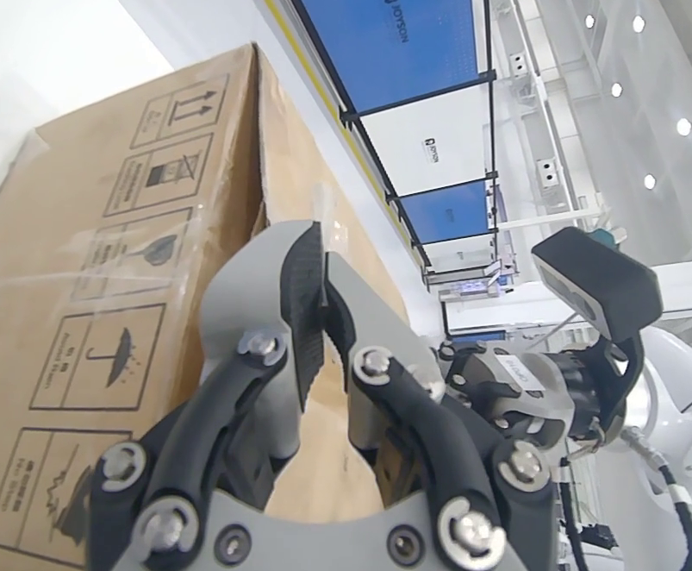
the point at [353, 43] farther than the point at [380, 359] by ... 238.3 cm.
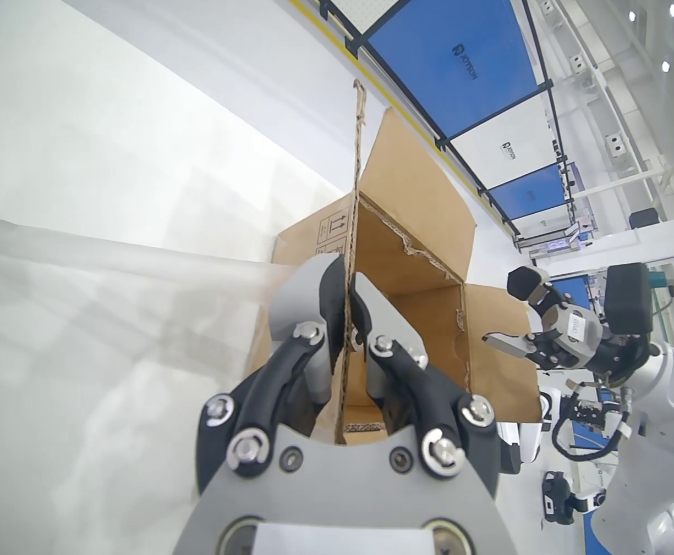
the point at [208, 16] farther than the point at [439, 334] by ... 68.1 cm.
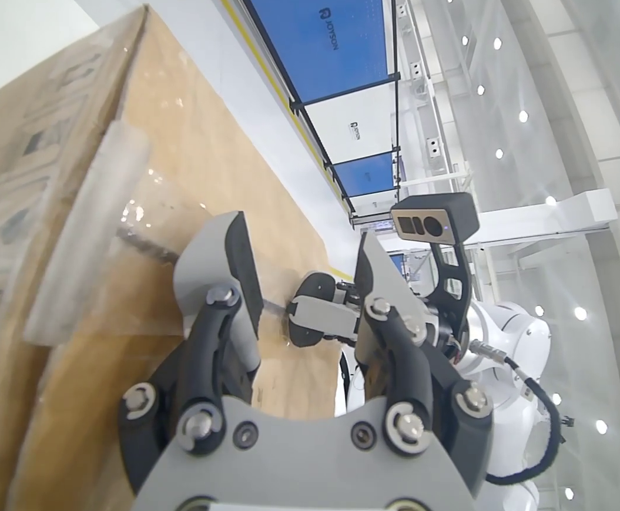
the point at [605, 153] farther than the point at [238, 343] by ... 505.4 cm.
